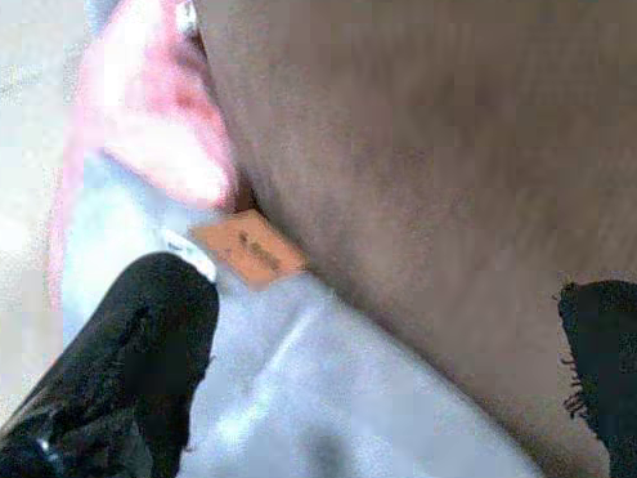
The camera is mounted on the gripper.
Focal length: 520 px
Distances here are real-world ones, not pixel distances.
how far between the spot at x=93, y=263 and the spot at x=498, y=214
Tell me briefly.
Answer: It comes to 16.8 cm.
Distance of the spot at x=498, y=214 from the lens? Tell me briefly.
Answer: Depth: 16.7 cm.
Camera distance of the spot at x=93, y=263? Tell me briefly.
Answer: Maybe 23.1 cm.
At what distance from the camera does the spot at x=202, y=211 appear? Tell me briefly.
Answer: About 26.8 cm from the camera.
How far does the spot at x=94, y=191 lie from the point of view of this shot? Tell me briefly.
Answer: Roughly 25.1 cm.
checking depth order, the spot at x=259, y=295 or the spot at x=192, y=219 nearer the camera? Tell me briefly.
Answer: The spot at x=259, y=295 is closest.
Can you tell how far the spot at x=187, y=294 is from the camera? Tell me briefly.
Answer: About 8.6 cm from the camera.
